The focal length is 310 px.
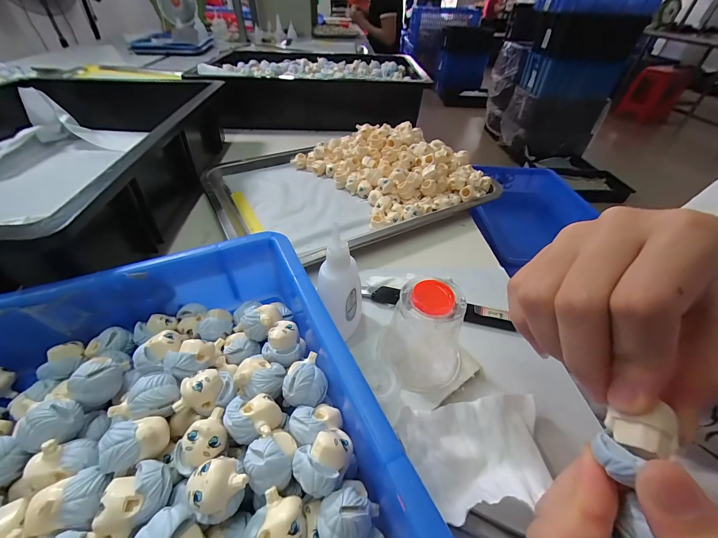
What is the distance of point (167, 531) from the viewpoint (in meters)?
0.119

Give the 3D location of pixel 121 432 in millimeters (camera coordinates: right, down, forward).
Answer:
(-110, 76, 142)

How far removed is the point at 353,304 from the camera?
23.7 cm

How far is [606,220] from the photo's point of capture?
0.127m

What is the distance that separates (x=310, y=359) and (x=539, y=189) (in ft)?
2.692

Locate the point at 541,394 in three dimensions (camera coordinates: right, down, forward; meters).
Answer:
(0.125, 0.086, 0.210)

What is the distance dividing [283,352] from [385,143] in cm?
35.0

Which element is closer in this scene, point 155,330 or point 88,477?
point 88,477

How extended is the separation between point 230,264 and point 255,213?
0.155m

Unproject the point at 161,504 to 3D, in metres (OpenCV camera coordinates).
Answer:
(-0.085, 0.101, 0.131)

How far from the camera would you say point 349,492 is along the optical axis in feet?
0.443

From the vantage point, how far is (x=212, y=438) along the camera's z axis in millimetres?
146

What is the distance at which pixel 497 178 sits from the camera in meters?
0.757

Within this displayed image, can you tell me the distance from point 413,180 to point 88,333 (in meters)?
0.344

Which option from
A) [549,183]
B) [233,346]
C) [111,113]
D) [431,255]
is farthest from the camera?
[549,183]

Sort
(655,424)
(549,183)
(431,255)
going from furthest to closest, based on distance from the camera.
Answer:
(549,183), (431,255), (655,424)

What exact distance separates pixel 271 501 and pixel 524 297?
140 mm

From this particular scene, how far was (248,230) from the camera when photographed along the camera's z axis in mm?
356

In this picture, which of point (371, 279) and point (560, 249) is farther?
point (371, 279)

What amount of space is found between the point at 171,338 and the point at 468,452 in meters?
0.194

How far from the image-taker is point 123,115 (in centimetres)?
51.2

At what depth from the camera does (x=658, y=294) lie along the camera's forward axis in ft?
0.331

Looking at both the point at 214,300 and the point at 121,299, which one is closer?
the point at 121,299
